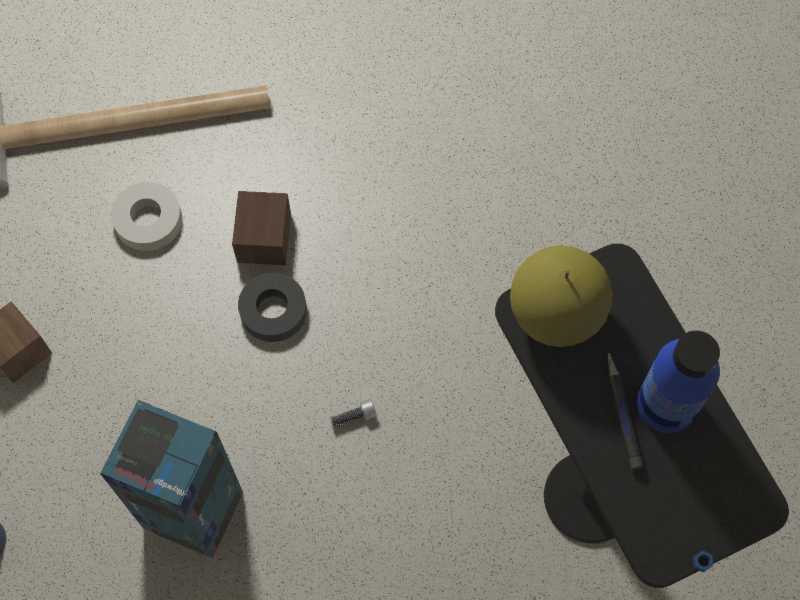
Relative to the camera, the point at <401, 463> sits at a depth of 1.30 meters.
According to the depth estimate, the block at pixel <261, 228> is 1.34 meters from the camera.
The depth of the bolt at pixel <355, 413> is 1.30 meters.
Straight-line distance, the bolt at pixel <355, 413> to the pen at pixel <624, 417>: 0.36 meters.
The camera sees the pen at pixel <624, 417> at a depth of 1.01 meters.
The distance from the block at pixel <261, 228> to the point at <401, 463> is 0.27 meters.
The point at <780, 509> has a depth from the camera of 0.99 meters.
